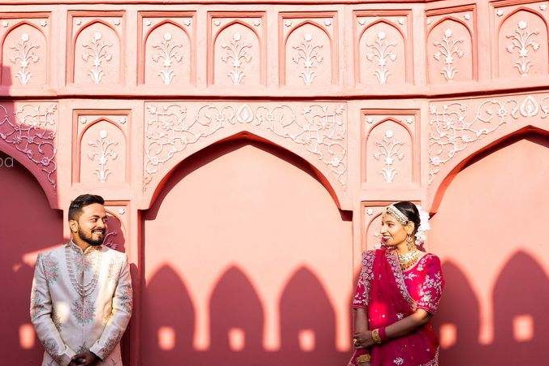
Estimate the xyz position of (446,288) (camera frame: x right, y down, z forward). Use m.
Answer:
(1.04, 0.64, 4.47)

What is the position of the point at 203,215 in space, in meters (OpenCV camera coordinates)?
(-0.45, 0.20, 4.61)

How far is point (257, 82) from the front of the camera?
461 cm

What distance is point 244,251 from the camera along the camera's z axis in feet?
15.0

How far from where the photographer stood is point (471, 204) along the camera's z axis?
14.7ft

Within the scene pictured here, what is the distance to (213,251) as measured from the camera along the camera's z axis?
458cm

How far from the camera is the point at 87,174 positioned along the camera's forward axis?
4.52 metres

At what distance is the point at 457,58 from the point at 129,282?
2388 millimetres

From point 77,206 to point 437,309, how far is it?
221cm

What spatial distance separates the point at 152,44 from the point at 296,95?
980 mm

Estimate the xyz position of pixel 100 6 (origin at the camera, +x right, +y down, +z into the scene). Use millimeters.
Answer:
(-1104, -1122, 4601)

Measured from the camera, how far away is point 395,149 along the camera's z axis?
452cm

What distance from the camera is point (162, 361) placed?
4.52 m

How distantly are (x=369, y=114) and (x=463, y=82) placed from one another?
59 centimetres

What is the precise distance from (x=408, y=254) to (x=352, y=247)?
2.05 feet

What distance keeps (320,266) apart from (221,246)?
24.9 inches

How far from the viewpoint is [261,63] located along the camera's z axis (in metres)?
4.61

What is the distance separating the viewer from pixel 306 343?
4522 mm
